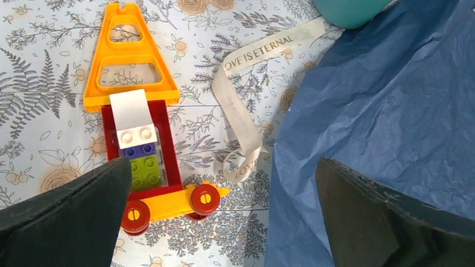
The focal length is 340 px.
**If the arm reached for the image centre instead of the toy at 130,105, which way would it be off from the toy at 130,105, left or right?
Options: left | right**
right

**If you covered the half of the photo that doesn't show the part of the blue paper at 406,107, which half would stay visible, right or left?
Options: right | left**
right

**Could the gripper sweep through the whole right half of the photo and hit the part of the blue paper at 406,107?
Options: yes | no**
yes

